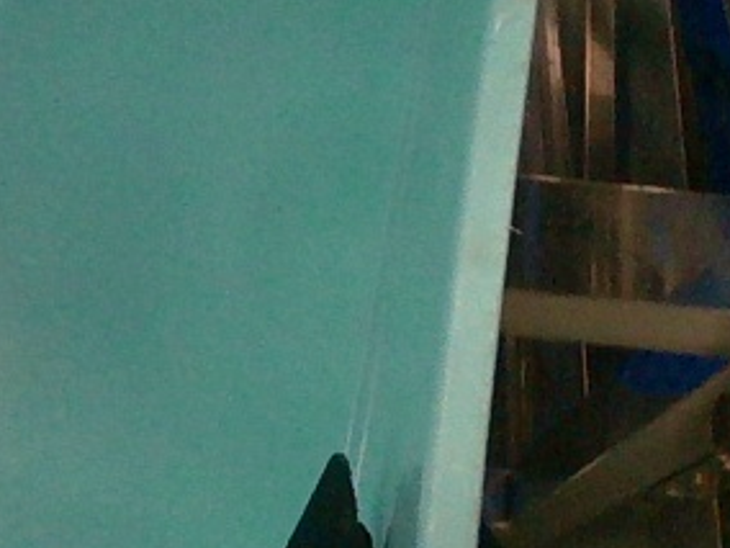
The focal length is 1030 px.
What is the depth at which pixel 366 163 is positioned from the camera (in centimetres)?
19.0

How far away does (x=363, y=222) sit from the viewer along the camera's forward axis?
0.187 m

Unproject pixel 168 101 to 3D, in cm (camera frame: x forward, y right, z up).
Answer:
(19.1, -3.7, 3.3)

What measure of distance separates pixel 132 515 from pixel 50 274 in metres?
0.045

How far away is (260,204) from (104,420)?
0.155 ft

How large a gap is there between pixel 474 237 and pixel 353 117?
115 millimetres

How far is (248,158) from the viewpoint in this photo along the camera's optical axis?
7.45 inches

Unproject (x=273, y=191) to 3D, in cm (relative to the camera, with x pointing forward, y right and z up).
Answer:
(18.8, -1.7, 1.5)

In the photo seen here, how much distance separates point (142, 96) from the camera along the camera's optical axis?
0.626 ft

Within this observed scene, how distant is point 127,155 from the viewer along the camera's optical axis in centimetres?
18.8

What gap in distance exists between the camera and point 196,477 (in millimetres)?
173

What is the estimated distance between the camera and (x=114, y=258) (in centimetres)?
18.3

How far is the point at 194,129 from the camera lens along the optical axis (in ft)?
0.623

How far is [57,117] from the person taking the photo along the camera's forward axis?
7.44 inches

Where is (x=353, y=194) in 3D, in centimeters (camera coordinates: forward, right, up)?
(18.8, -0.2, 1.5)
